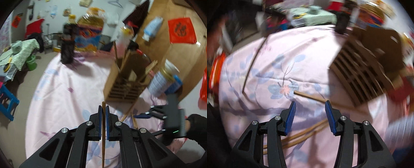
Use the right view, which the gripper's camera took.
**From the camera's point of view, which is nearer: the thin dark stick at (x=249, y=69) or the holder at (x=362, y=72)? Return JSON.**
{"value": "holder"}

**How far is point (x=353, y=53) away from the thin dark stick at (x=249, y=69)? Give it in centimeters. Return JSON.**
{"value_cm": 28.4}

**Depth check: which is nearer the camera, point (x=283, y=68) or point (x=352, y=87)? Return JSON.**
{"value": "point (x=352, y=87)"}

**Give me the range from the camera to point (x=246, y=67). Give it in centimeters. Return JSON.**
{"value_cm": 19.6}

**Point (x=353, y=53) — depth? Give it in centimeters. Return JSON.**
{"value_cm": 13.4}

